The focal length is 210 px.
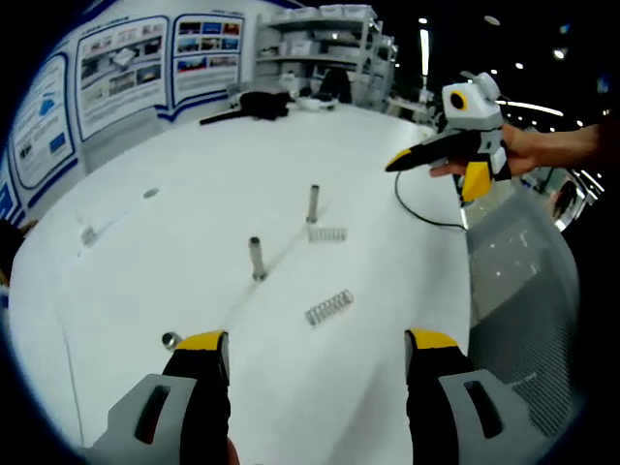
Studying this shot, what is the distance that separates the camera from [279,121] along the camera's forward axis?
74.7cm

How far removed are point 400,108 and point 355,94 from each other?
3.46 meters

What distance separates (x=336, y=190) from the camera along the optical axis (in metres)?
0.38

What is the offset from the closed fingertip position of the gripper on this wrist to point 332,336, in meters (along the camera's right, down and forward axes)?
(0.015, 0.039, 0.069)

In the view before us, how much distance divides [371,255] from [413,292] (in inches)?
2.95

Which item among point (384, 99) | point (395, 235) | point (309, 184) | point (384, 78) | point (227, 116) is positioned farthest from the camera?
point (384, 99)

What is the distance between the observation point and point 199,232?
0.865ft

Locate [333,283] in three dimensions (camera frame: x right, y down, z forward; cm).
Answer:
(2.3, 5.3, 23.0)

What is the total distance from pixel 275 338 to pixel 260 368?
0.03m

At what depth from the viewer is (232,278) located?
219 mm

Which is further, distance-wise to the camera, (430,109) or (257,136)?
(430,109)

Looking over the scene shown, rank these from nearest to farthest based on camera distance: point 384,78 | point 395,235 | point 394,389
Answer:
point 394,389 → point 395,235 → point 384,78

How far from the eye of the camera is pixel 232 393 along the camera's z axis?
13.1 centimetres

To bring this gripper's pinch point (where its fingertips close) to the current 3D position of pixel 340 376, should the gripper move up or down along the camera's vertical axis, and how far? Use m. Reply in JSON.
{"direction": "down", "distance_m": 0.069}

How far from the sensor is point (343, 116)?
3.125 feet

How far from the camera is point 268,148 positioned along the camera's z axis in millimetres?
503

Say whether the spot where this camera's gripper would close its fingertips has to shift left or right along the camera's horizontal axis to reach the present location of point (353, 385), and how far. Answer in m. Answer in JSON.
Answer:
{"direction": "right", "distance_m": 0.032}

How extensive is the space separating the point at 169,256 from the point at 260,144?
0.41m

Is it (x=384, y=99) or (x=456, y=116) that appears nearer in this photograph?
(x=456, y=116)

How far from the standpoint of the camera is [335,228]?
29.9 centimetres

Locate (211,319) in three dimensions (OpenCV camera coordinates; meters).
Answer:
(-0.105, 0.084, 0.180)

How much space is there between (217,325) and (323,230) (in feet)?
0.60

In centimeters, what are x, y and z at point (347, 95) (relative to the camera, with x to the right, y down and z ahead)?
(35.4, -149.1, 177.2)

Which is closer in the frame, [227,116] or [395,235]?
[395,235]

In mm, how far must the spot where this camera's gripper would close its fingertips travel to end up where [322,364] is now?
76

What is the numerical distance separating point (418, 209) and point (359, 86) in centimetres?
244.4

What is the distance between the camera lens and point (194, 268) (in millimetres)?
220
